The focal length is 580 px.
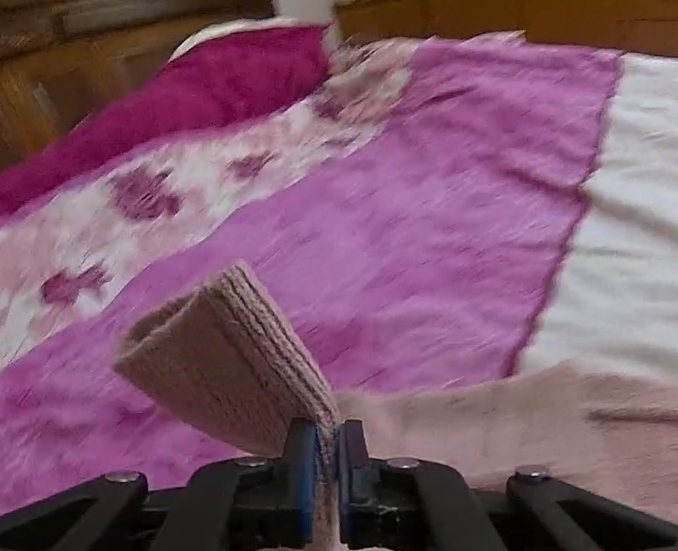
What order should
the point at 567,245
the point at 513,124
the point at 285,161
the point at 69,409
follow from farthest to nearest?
the point at 285,161 > the point at 513,124 > the point at 567,245 > the point at 69,409

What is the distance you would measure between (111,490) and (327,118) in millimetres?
1182

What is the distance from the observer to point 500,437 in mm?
292

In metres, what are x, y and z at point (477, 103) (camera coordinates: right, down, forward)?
(0.214, -0.268, 0.873)

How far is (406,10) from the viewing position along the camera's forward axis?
2264 millimetres

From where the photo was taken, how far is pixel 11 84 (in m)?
1.049

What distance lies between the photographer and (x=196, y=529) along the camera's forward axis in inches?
2.85

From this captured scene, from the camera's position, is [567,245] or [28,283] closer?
[567,245]

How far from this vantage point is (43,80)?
1118 mm

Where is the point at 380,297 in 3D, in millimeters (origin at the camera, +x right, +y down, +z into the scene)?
(33, 18, 470)

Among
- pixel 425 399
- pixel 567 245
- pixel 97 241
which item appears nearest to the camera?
pixel 425 399

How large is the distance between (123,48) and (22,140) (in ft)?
1.388

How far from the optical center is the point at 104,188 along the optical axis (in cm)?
79.9

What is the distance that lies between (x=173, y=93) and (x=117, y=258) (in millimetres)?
457

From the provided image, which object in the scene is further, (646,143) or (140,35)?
(140,35)

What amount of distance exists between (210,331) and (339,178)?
2.208 feet

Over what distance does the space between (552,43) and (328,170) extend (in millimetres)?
1599

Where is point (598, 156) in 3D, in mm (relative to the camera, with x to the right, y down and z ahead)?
(317, -147, 664)

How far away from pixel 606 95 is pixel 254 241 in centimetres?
58.2

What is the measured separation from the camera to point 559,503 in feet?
0.261

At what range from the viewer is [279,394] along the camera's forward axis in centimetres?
14.9

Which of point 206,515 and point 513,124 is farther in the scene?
point 513,124

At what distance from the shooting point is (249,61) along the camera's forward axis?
1.185 meters
